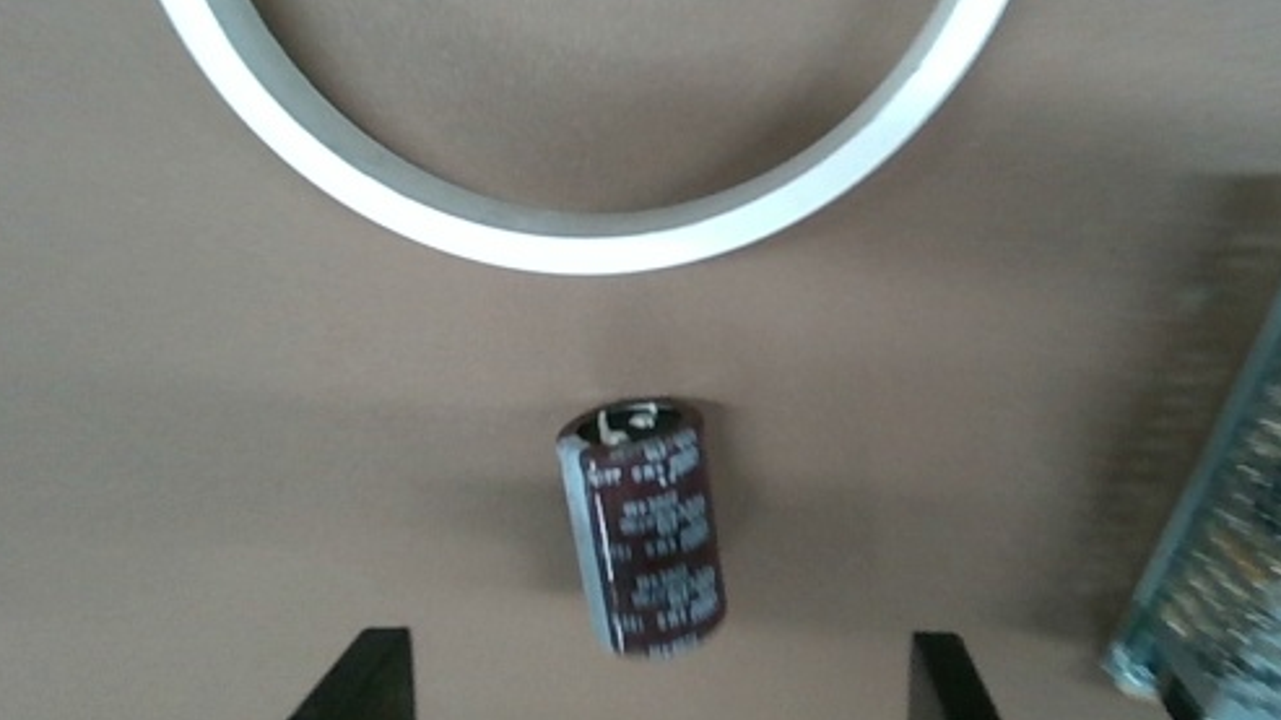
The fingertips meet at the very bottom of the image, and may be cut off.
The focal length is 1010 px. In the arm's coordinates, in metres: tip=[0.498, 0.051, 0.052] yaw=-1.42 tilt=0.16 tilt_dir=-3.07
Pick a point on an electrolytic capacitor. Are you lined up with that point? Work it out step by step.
Electrolytic capacitor: at (643, 523)
Spot straight below the gripper: (673, 583)
Offset right in the image ≈ -0.005 m
Offset up in the image ≈ 0.013 m
Image right, in the arm's axes = (cos(yaw), sin(yaw)) = (cos(-1.42), sin(-1.42)) = (0.150, -0.989)
Image up, in the arm's axes = (-sin(yaw), cos(yaw)) = (0.989, 0.150)
Move = offset right × image right + offset up × image up = -0.005 × (0.150, -0.989) + 0.013 × (0.989, 0.150) = (0.012, 0.007) m
Target = tip + move = (0.498, 0.051) + (0.012, 0.007) = (0.510, 0.058) m
Distance to move = √(0.012² + 0.007²) = 0.014 m
Lined up (within 0.02 m)? 0.014 < 0.02, so yes
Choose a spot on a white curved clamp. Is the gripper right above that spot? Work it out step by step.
White curved clamp: at (585, 243)
Spot straight below the gripper: (673, 583)
Offset right in the image ≈ -0.014 m
Offset up in the image ≈ 0.069 m
Image right, in the arm's axes = (cos(yaw), sin(yaw)) = (cos(-1.42), sin(-1.42)) = (0.150, -0.989)
Image up, in the arm's axes = (-sin(yaw), cos(yaw)) = (0.989, 0.150)
Move = offset right × image right + offset up × image up = -0.014 × (0.150, -0.989) + 0.069 × (0.989, 0.150) = (0.066, 0.024) m
Target = tip + move = (0.498, 0.051) + (0.066, 0.024) = (0.564, 0.075) m
Distance to move = √(0.066² + 0.024²) = 0.070 m
Lined up (within 0.02 m)? 0.070 ≥ 0.02, so no
